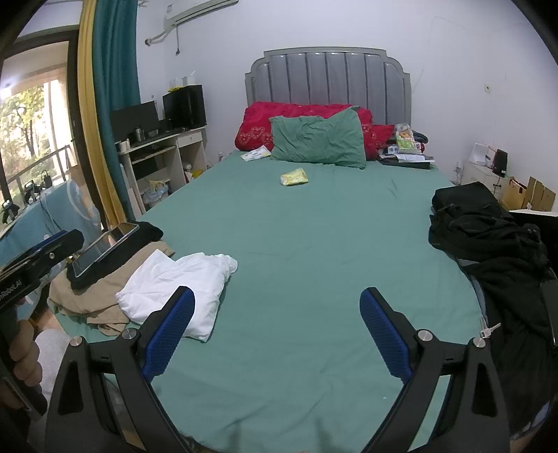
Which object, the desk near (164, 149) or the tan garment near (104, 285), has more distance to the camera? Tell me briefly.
The desk, I'd say.
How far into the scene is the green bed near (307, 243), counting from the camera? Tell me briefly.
About 55.3 centimeters.
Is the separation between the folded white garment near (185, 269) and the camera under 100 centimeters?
yes
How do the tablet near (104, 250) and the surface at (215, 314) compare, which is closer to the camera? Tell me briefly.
Looks like the surface at (215, 314).
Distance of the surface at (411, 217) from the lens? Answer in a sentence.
The camera is 61.8 centimeters from the surface at (411, 217).
